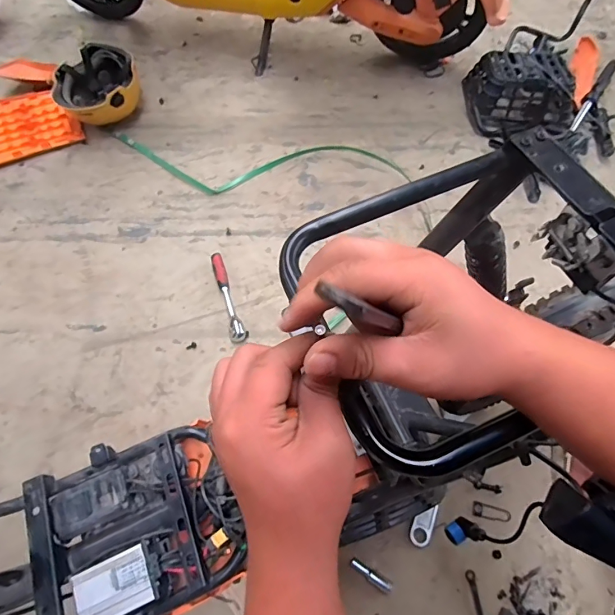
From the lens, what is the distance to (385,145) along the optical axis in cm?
130.9

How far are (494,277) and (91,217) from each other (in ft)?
3.412

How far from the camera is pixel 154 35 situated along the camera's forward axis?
155.7 cm

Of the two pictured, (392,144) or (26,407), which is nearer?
(26,407)

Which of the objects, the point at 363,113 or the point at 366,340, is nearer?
the point at 366,340

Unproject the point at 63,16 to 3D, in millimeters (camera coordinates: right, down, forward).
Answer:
(-931, -1111, 1632)

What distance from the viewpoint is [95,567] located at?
536mm

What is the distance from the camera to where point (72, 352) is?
96.5 cm

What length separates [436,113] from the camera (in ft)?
4.548

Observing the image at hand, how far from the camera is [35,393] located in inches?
36.49

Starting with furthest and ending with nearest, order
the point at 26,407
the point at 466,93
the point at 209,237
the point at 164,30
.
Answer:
the point at 164,30 → the point at 466,93 → the point at 209,237 → the point at 26,407

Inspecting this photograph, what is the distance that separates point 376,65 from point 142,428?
1381mm

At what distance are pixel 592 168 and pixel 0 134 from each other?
69.87 inches

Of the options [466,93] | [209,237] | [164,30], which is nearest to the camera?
[209,237]

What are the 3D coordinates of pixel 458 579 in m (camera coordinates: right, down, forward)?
(0.268, 0.484, 0.761)

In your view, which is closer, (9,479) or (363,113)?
(9,479)

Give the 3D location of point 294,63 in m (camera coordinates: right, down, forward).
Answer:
(-0.045, -0.862, 1.506)

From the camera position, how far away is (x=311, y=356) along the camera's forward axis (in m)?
0.217

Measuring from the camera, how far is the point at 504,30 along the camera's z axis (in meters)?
1.597

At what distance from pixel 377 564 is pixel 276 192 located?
0.926 m

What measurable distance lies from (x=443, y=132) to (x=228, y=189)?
0.695 meters

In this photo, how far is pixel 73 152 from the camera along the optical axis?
50.01 inches

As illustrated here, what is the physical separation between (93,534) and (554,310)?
69.7cm
